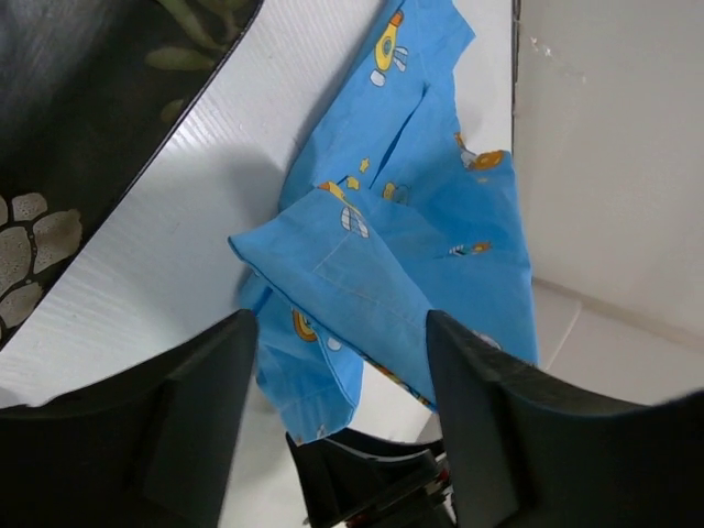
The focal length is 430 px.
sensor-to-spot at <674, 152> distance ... 18.9 inches
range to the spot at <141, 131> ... 6.2 inches
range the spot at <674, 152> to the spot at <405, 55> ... 14.8 inches
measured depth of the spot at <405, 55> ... 11.6 inches
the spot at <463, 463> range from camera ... 3.9 inches
